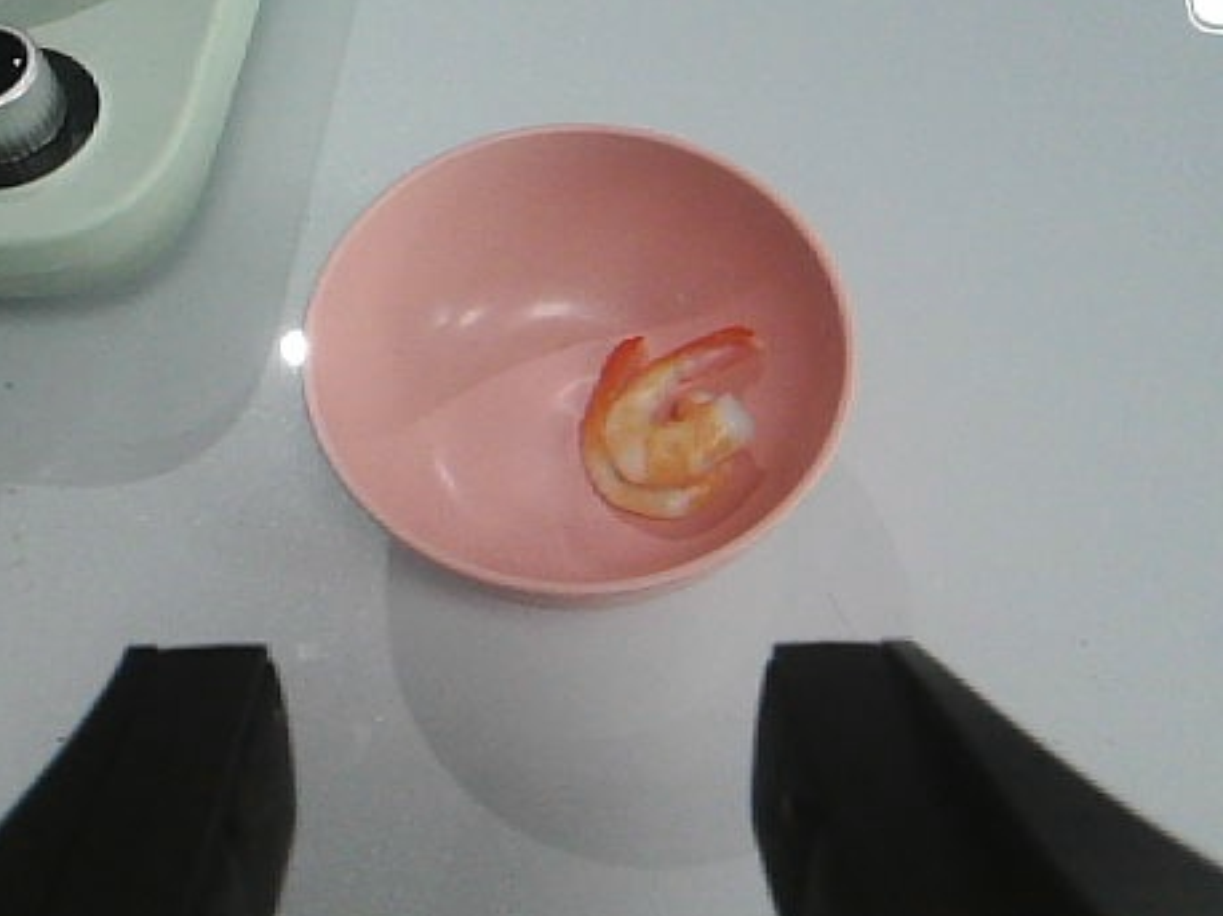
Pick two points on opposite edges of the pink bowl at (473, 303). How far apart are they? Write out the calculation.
Actual span ≈ 13.1 cm
Edges: (308, 363), (850, 363)
Span in pixels = 850 - 308 = 542 px
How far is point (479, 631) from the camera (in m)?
0.346
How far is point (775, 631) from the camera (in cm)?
34.2
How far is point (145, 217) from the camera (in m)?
0.356
